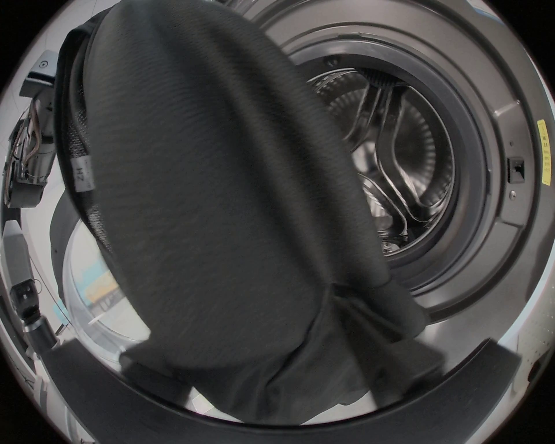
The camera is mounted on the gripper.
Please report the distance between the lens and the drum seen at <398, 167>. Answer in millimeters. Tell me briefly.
The camera sees the drum seen at <398, 167> at a depth of 295 millimeters.
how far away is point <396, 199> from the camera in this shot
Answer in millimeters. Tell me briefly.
From where the picture was taken, point <396, 199> is about 334 millimeters away.
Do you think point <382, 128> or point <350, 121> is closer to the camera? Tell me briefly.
Between point <382, 128> and point <350, 121>, the one closer to the camera is point <382, 128>.
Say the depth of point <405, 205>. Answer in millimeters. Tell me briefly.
The depth of point <405, 205> is 327 millimeters.
